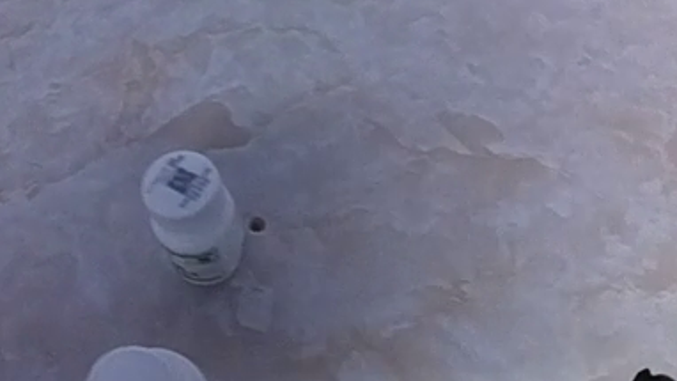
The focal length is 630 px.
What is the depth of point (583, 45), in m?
0.285
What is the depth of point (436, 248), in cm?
23.3
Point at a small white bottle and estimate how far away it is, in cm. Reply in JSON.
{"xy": [195, 218], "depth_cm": 18.8}
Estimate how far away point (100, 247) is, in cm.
23.1
